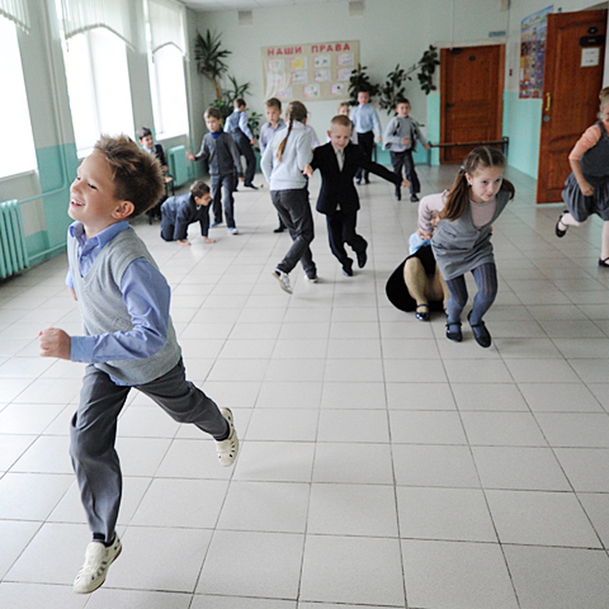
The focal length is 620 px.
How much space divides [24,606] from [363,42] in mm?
12091

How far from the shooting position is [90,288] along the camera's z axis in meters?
1.80

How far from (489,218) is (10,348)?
313 centimetres

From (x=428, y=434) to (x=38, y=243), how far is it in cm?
496

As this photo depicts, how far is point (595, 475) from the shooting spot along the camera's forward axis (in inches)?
96.3

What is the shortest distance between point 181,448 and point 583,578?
1.67m

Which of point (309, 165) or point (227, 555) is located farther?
point (309, 165)

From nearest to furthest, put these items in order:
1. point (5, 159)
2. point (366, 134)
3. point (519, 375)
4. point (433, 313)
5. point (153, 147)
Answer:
point (519, 375) → point (433, 313) → point (5, 159) → point (153, 147) → point (366, 134)

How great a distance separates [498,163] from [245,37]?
10490mm

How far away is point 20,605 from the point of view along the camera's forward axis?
75.5 inches

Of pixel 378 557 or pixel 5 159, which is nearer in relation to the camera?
pixel 378 557

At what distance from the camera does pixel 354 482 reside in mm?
2477

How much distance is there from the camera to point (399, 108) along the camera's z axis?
847cm

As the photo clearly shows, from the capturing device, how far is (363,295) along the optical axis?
4812 mm

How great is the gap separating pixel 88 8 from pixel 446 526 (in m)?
7.46

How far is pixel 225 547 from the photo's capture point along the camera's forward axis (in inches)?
84.4

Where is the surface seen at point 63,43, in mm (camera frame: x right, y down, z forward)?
(-2693, -2909, 6875)

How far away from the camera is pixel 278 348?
3.86 metres

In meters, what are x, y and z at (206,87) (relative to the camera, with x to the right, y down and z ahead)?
(-2.04, -4.51, 12.80)

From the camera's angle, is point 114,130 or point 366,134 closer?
point 114,130

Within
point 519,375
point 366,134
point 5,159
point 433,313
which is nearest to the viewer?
point 519,375

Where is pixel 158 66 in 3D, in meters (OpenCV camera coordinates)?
(-2.64, -4.30, 11.12)

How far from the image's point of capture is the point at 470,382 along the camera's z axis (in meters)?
3.29
